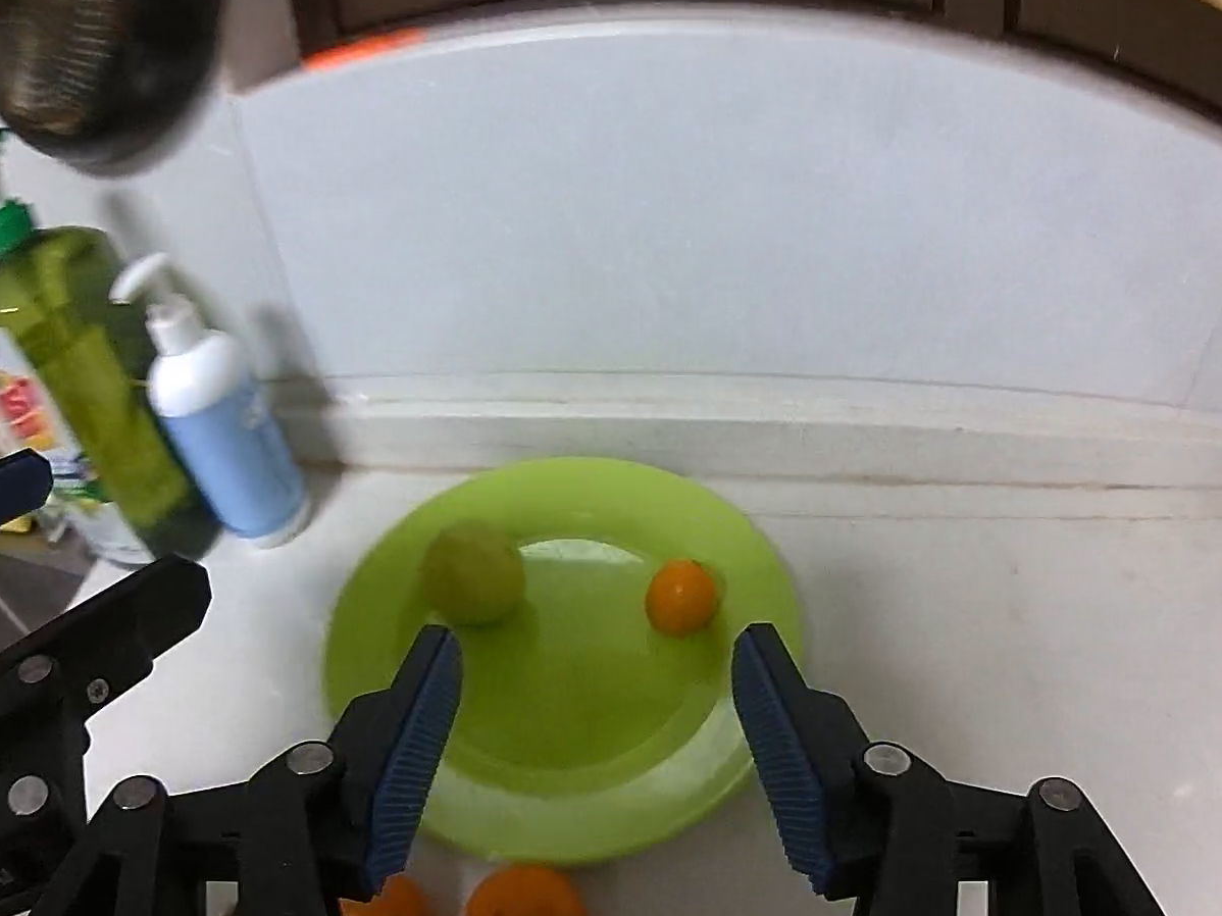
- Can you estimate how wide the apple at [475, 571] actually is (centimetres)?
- approx. 4.7 centimetres
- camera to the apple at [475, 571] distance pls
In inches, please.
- approx. 10.7 inches
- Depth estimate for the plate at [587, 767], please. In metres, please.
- approx. 0.240 metres
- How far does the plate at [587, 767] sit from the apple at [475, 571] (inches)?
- approx. 3.9 inches
